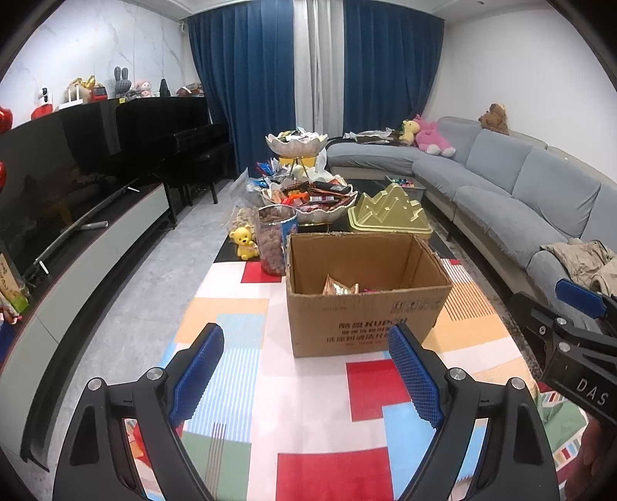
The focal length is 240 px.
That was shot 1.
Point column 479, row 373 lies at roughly 30 cm from the camera.
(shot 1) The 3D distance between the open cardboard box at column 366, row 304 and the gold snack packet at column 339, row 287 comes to 14 cm.
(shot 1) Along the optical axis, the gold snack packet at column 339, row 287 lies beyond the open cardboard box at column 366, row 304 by 14 cm.
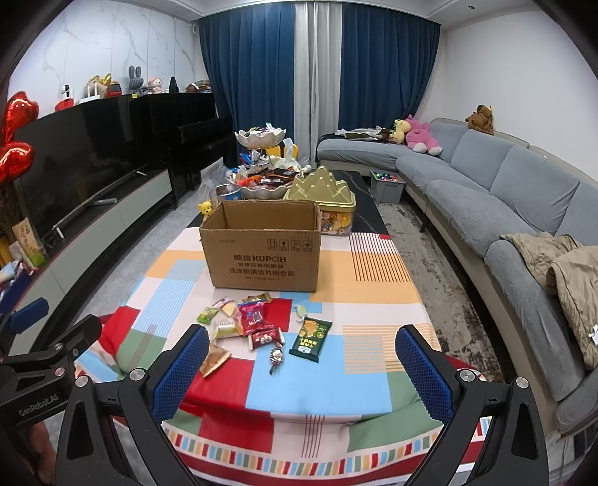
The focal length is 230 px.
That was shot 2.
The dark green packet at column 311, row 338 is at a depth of 39 cm.
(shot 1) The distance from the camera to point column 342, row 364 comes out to 36 cm.
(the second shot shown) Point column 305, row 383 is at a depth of 33 cm.
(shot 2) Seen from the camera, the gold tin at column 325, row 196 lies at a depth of 62 cm.
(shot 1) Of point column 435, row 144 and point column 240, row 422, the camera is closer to point column 240, row 422.
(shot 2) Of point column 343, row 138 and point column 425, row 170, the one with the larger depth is point column 343, row 138.
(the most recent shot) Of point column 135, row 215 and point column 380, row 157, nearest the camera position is point column 135, row 215.
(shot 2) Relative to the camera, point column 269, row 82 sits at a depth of 212 cm.
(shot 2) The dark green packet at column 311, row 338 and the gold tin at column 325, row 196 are 39 cm apart.
